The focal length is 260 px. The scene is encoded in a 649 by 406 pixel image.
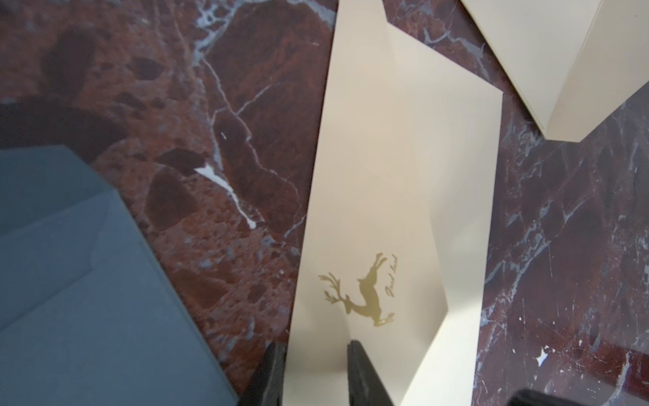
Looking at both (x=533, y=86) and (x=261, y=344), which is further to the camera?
(x=533, y=86)

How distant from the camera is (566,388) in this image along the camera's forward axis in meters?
0.191

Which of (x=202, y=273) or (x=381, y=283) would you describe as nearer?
(x=202, y=273)

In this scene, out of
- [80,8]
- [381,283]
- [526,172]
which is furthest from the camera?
[526,172]

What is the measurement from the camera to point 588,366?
205mm

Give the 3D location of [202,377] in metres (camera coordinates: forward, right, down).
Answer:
(0.084, -0.041, 0.054)

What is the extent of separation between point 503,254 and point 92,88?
0.664 ft

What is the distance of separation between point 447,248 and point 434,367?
0.185 feet

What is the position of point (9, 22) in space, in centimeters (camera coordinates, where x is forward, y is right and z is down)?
(6.7, -8.3, -4.4)

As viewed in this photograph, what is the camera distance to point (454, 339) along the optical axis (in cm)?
13.9

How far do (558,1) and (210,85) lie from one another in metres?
0.235

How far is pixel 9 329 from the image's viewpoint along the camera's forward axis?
0.064 metres

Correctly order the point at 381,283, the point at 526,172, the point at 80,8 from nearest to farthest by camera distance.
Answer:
the point at 80,8 < the point at 381,283 < the point at 526,172

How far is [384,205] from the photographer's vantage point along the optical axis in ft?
0.380

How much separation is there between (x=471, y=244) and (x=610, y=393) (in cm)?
21.8

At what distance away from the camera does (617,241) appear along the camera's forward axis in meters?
0.228

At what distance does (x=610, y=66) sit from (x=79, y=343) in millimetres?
312

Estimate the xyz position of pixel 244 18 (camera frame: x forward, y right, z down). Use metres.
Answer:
(0.093, -0.029, -0.061)

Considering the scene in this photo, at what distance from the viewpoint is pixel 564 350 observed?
189mm

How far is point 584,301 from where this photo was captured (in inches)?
7.97

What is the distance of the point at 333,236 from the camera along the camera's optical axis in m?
0.105

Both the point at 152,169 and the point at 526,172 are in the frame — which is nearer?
the point at 152,169

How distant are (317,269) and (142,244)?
0.060 metres
